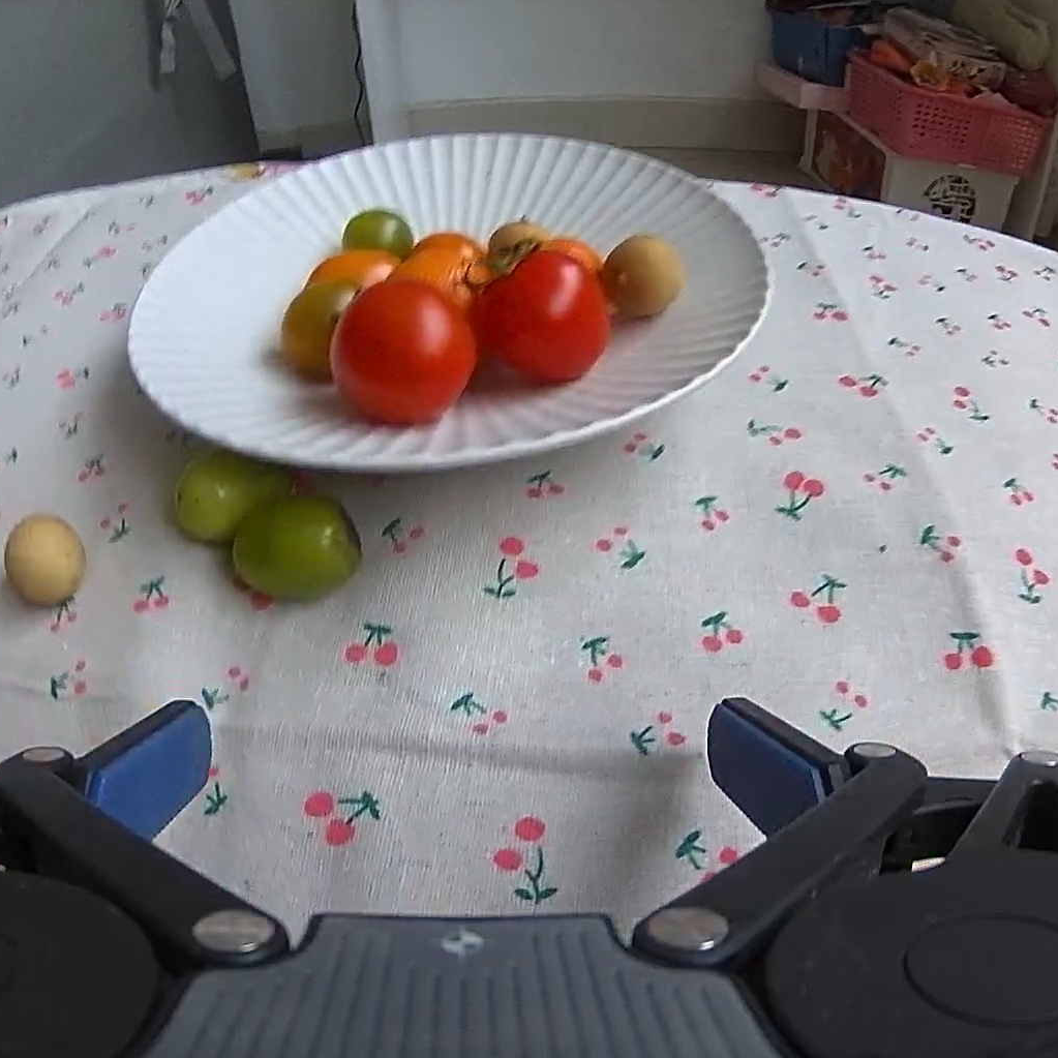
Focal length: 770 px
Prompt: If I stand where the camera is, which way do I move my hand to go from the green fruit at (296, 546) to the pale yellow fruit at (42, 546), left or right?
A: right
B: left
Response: B

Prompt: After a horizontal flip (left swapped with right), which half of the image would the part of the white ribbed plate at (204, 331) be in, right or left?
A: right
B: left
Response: A

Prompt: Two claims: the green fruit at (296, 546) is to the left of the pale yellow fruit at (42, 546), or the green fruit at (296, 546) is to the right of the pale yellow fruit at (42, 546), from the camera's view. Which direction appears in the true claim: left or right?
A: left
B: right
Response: B

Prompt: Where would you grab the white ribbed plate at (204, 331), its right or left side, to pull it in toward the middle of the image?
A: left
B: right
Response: B

